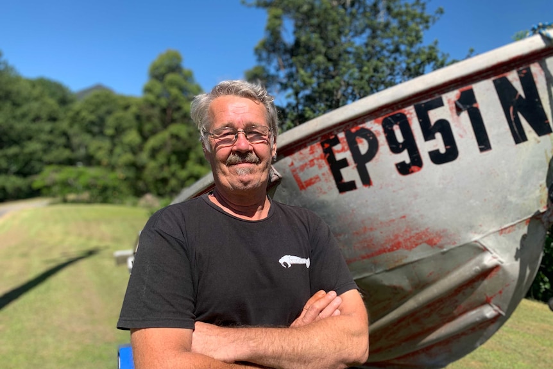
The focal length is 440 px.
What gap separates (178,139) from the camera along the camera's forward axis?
81.3ft

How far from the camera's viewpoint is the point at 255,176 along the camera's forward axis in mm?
1929

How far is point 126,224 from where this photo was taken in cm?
1727

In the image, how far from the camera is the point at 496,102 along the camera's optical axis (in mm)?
2441

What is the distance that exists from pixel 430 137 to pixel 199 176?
2275cm

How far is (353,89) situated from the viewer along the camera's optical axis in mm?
5453

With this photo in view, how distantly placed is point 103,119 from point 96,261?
41641 mm

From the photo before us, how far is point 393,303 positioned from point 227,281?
153cm

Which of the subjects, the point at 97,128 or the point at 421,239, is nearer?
the point at 421,239

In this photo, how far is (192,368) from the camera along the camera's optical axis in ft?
5.01

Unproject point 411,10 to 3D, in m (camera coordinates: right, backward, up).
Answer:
(2.23, -7.29, 2.87)

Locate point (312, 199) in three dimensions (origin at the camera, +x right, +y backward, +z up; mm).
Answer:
(214, -2658, -93)

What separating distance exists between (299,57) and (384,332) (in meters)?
4.93

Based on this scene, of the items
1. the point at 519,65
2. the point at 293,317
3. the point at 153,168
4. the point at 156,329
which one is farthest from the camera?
the point at 153,168

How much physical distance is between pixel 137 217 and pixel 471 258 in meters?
19.1

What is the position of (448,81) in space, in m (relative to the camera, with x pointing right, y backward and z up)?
(0.94, -2.41, 0.56)

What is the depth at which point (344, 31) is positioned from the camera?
7066mm

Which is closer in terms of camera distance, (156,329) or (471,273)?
(156,329)

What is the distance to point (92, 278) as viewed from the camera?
28.1 feet

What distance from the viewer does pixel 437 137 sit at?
8.13 feet

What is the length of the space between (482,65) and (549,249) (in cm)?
343

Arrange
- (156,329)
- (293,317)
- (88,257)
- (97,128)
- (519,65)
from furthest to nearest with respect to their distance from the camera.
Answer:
(97,128), (88,257), (519,65), (293,317), (156,329)
